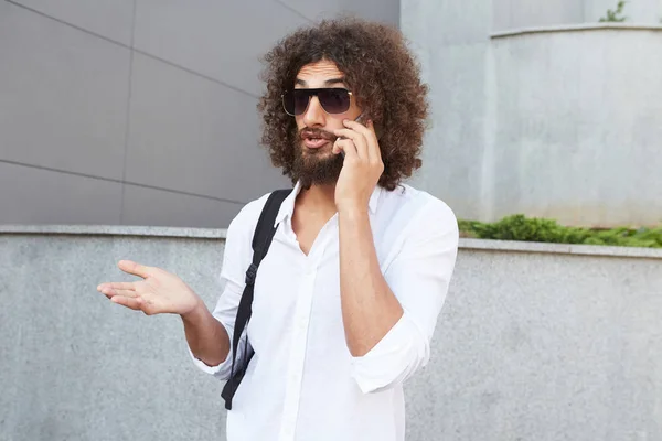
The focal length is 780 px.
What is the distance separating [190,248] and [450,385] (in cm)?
178

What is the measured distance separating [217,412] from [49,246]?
1513 millimetres

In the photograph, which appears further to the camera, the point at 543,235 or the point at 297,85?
the point at 543,235

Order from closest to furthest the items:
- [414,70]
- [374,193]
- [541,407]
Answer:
[374,193]
[414,70]
[541,407]

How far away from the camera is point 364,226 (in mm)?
1781

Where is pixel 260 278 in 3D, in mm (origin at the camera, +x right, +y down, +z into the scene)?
(-187, 155, 2070)

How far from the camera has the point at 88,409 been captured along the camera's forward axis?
189 inches

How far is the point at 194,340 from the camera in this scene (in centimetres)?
201

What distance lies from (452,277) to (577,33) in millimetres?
6806

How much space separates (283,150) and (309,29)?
0.41m

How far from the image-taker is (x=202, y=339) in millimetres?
2014

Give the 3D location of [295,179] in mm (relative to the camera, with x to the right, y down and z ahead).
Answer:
(-108, -124, 2328)

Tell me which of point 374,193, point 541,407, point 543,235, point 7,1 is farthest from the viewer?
point 543,235

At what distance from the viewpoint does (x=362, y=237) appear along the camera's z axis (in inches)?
69.2

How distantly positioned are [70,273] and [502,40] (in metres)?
7.69

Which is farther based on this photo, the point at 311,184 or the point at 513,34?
the point at 513,34

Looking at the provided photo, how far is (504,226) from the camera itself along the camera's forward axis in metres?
6.98

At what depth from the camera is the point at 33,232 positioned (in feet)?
16.2

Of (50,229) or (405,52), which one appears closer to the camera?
(405,52)

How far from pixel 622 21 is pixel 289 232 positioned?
10050 mm

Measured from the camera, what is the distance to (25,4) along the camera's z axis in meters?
5.72

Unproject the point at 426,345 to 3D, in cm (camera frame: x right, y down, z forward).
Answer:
(21, 28, 174)

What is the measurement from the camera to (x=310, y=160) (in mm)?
2088
